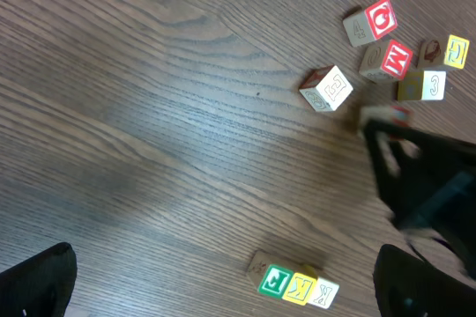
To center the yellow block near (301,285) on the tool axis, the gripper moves 8.0 cm to the right and 16.3 cm down.
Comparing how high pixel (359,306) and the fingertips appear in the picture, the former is lower.
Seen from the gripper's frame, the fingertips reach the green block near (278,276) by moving 5.5 cm to the right, 14.7 cm down and 12.4 cm forward.
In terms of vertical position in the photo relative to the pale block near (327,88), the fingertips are further down.
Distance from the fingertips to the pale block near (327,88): 21.3 cm.
